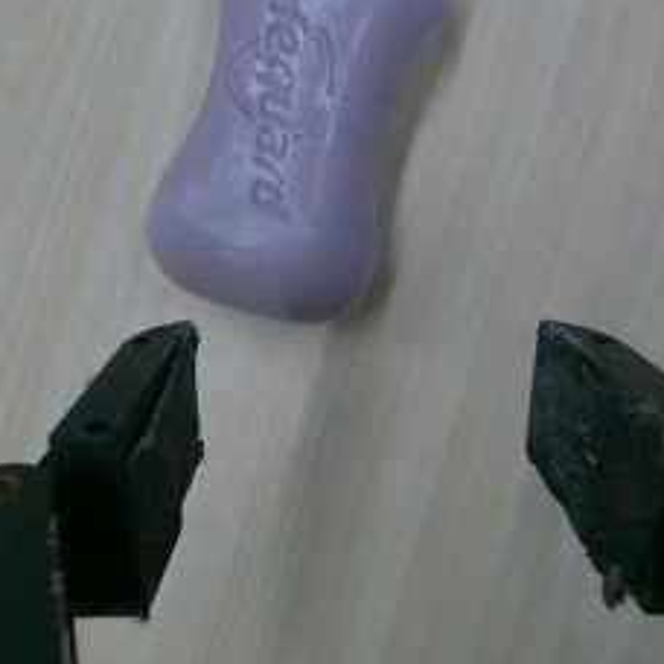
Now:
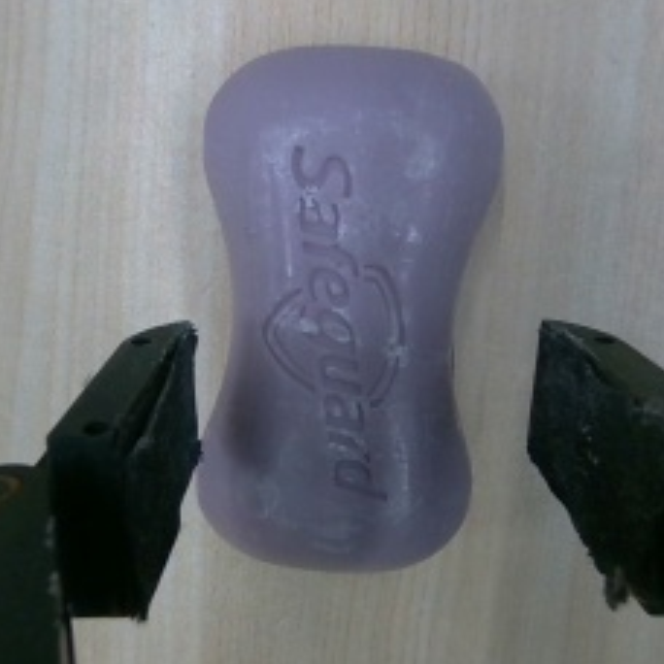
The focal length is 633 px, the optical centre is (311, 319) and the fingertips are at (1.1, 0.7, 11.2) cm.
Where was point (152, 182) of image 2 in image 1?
out of view
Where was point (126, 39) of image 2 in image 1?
out of view
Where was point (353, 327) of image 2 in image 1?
[294, 73]
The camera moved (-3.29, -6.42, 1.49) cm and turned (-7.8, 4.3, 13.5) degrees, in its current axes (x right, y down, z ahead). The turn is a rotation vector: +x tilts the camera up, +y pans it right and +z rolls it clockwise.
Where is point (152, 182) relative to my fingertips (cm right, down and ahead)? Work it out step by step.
Match in image 1: out of view, so can't triangulate
Estimated depth ≈ 13.0 cm
Right of the camera = (x − centre x) × depth ÷ focal length = (152 − 311) × 13.0 ÷ 633 = -3.3 cm
Down from the camera = (y − centre y) × depth ÷ focal length = (182 − 319) × 13.0 ÷ 633 = -2.8 cm
Offset = (right, down, depth) − fingertips = (-3.3, -2.8, 13.0) − (1.1, 0.7, 11.2) = (-4.4, -3.5, 1.8) cm
Between the fingers? no
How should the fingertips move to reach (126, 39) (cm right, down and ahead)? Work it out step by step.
Match in image 1: out of view, so can't triangulate
Estimated depth ≈ 12.6 cm
Right of the camera = (x − centre x) × depth ÷ focal length = (126 − 311) × 12.6 ÷ 633 = -3.7 cm
Down from the camera = (y − centre y) × depth ÷ focal length = (39 − 319) × 12.6 ÷ 633 = -5.6 cm
Offset = (right, down, depth) − fingertips = (-3.7, -5.6, 12.6) − (1.1, 0.7, 11.2) = (-4.8, -6.3, 1.4) cm
Between the fingers? no
